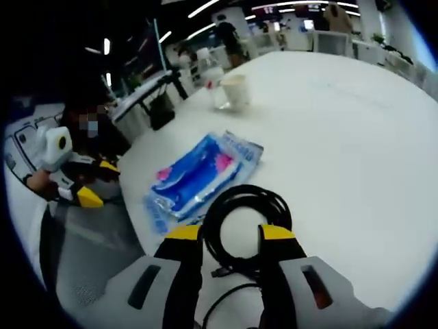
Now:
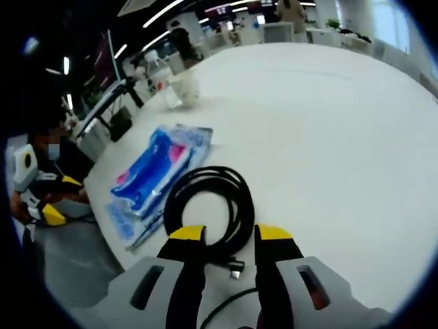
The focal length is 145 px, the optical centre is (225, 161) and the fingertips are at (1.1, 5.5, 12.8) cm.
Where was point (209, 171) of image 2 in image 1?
[255, 189]
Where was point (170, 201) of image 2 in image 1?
[211, 210]
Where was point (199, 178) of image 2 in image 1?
[243, 194]
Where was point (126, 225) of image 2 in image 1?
[161, 221]
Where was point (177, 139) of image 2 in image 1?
[226, 149]
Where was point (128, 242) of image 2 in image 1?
[160, 238]
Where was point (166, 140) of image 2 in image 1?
[215, 149]
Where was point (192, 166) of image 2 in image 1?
[239, 181]
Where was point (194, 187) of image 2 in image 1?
[236, 202]
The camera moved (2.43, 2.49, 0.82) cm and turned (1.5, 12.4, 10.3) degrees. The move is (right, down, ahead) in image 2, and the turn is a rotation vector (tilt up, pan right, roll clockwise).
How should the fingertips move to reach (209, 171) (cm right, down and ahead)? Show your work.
Same point in image 1: (255, 189)
Lens distortion: too large to triangulate
Estimated depth ≈ 17.9 cm
Right of the camera = (x - centre x) × depth / focal length = (209 - 225) × 17.9 / 145 = -2.0 cm
Down from the camera = (y - centre y) × depth / focal length = (171 - 161) × 17.9 / 145 = 1.2 cm
From the fingertips = (right, down, depth) - fingertips = (-2.0, 1.2, 17.9) - (1.1, 5.5, 12.8) = (-3.1, -4.3, 5.1) cm
Would closing now pinch that exact spot? no
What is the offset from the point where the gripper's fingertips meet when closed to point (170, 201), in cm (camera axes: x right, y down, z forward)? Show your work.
Same point in image 1: (211, 210)
Lens distortion: small
Without the rotation = (211, 210) rotated by (-1.5, -12.4, -10.3) degrees = (188, 221)
Parallax in y = 221 - 201 = 20 px
Pixels from centre = 221 - 161 = 60 px
Depth = (focal length × move down - pixels from centre × move ahead) / parallax = (145 × 2.49 - 60 × 0.82) / 20 = (361.05 - 49.2) / 20 = 311.85 / 20 = 15.6 cm
Right of the camera ≈ -6.4 cm
Down from the camera ≈ 4.7 cm
From the fingertips = (right, down, depth) - fingertips = (-6.4, 4.7, 15.6) - (1.1, 5.5, 12.8) = (-7.5, -0.8, 2.8) cm
Would closing now pinch that exact spot? no
